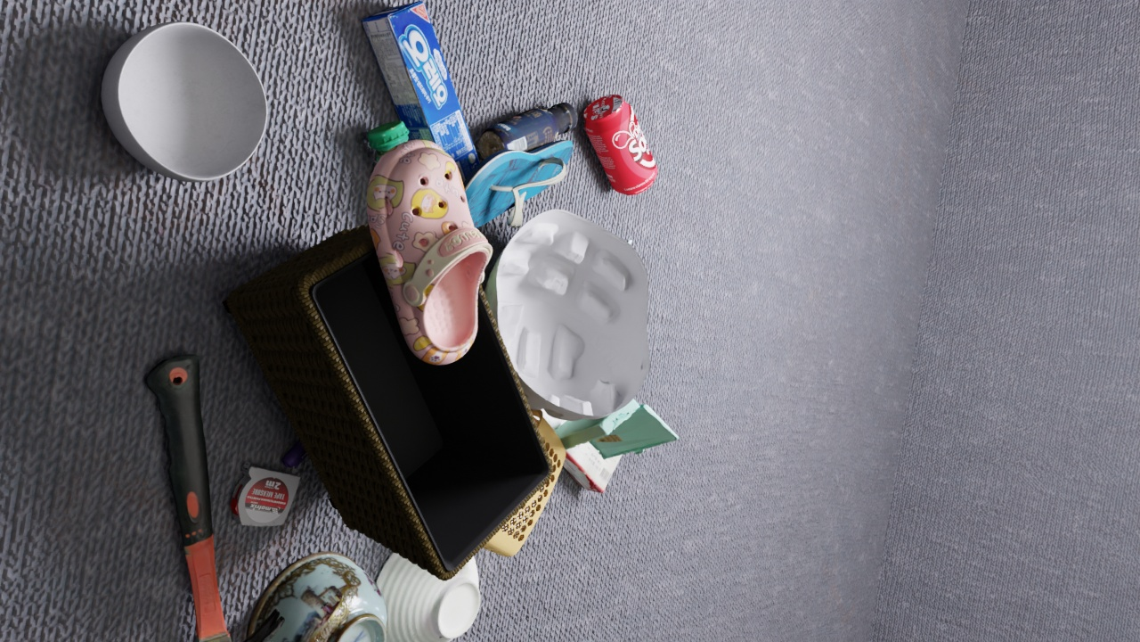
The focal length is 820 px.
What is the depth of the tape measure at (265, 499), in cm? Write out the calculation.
Opposite edges: (234, 490), (293, 503)
Physical size ≈ 6.3 cm
Size in the image = √((293 − 234)² + (503 − 490)²) = 60 px
Distance = focal length × physical size ÷ size in the image = 820 × 6.3 ÷ 60 = 86.1 cm
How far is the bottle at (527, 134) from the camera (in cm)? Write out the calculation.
Opposite edges: (476, 148), (577, 114)
Physical size ≈ 14.0 cm
Size in the image = √((577 − 476)² + (148 − 114)²) = 107 px
Distance = focal length × physical size ÷ size in the image = 820 × 14.0 ÷ 107 = 107.3 cm
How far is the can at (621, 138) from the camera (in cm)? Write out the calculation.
Opposite edges: (598, 98), (643, 191)
Physical size ≈ 15.5 cm
Size in the image = √((643 − 598)² + (191 − 98)²) = 103 px
Distance = focal length × physical size ÷ size in the image = 820 × 15.5 ÷ 103 = 123.4 cm
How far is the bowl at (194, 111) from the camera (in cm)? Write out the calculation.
Opposite edges: (101, 101), (267, 102)
Physical size ≈ 14.6 cm
Size in the image = √((267 − 101)² + (102 − 101)²) = 166 px
Distance = focal length × physical size ÷ size in the image = 820 × 14.6 ÷ 166 = 72.1 cm
